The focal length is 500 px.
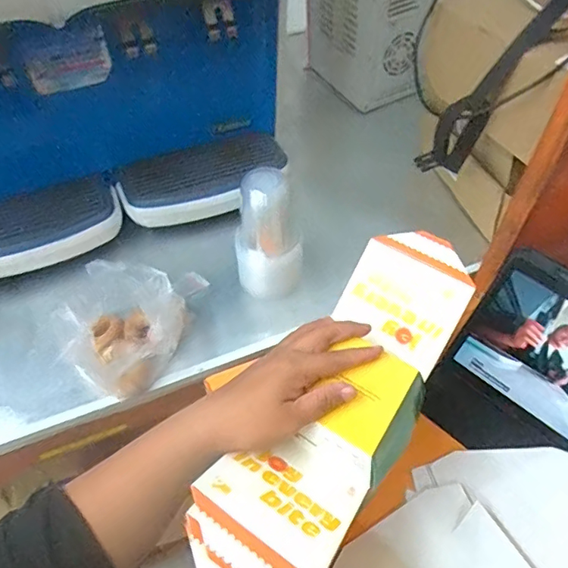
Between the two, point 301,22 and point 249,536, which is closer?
point 249,536

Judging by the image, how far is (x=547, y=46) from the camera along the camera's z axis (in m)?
0.577

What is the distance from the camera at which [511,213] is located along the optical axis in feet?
1.906

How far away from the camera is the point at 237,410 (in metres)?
0.404

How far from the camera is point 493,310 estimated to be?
58.1 centimetres

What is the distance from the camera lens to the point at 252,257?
2.212 feet

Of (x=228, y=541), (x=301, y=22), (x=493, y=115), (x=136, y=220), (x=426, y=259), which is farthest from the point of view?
(x=301, y=22)

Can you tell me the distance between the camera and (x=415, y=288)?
485mm

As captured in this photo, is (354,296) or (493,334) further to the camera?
(493,334)

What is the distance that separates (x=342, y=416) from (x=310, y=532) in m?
0.094

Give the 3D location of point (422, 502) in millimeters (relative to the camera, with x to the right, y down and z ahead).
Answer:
(146, 230, 530)

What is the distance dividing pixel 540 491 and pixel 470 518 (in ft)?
0.316

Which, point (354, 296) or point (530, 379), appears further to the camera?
point (530, 379)

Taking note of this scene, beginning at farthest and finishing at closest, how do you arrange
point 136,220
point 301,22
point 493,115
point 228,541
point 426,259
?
1. point 301,22
2. point 136,220
3. point 493,115
4. point 426,259
5. point 228,541

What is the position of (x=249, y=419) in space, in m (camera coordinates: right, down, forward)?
(-0.027, 0.107, 0.401)

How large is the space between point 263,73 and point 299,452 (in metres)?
0.557

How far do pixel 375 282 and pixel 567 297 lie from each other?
8.47 inches

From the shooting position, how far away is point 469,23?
27.25 inches

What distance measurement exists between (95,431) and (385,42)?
2.658 feet

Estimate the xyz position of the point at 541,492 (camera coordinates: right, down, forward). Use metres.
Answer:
(0.275, 0.222, 0.537)

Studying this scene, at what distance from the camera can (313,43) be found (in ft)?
3.511

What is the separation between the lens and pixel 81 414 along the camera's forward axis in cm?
60.8

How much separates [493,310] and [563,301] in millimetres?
72
